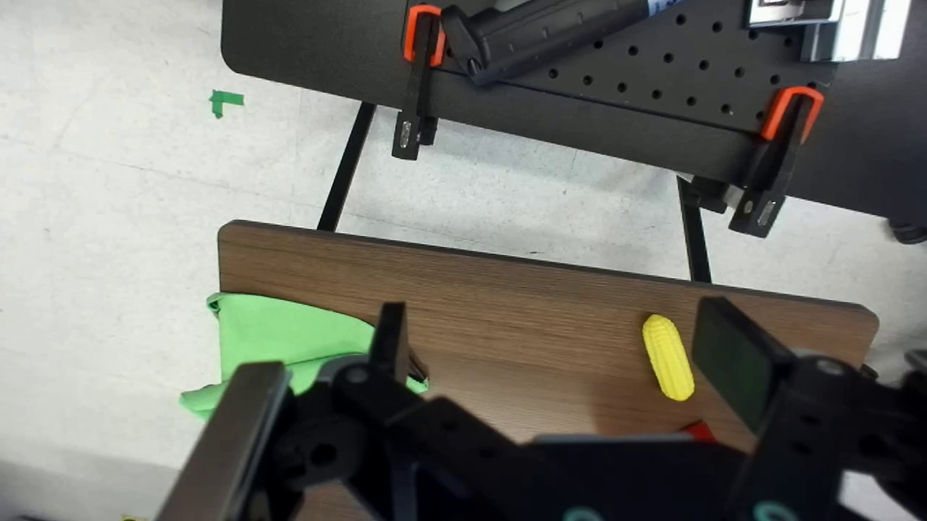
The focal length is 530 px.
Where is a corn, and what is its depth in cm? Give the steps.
Location: (667, 357)
Endpoints: (652, 314), (684, 401)
Apparent size = sqrt((684 - 652)**2 + (401 - 314)**2) = 93 px
Physical size ~ 9.1 cm
Distance from the camera = focal length * physical size / apparent size = 530 * 9.1 / 93 = 51.9 cm
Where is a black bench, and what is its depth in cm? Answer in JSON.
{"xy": [623, 116], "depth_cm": 43.7}
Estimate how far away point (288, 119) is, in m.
1.26
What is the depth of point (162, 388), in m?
1.60
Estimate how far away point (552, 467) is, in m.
0.08
